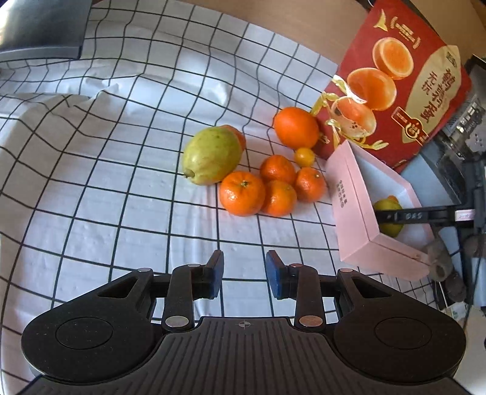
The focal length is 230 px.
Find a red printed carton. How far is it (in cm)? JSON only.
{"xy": [404, 82], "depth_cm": 26.7}
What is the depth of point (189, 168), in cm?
22.0
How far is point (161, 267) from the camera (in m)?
0.176
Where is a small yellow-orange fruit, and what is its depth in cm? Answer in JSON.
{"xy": [304, 156], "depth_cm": 33.5}
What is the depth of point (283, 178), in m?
0.271
